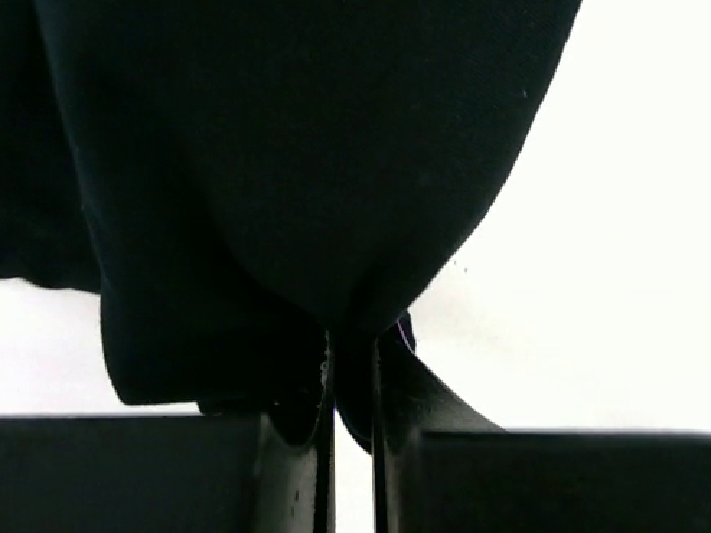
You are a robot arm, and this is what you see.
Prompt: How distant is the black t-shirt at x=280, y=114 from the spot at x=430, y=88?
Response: 1.2 in

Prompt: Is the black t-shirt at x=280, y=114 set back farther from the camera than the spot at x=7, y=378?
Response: No

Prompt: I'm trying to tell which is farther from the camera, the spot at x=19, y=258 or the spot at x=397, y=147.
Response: The spot at x=19, y=258

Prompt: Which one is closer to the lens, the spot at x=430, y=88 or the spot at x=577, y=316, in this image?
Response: The spot at x=430, y=88

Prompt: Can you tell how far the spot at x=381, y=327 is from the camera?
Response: 5.0 in

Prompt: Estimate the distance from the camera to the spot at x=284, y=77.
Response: 4.5 in

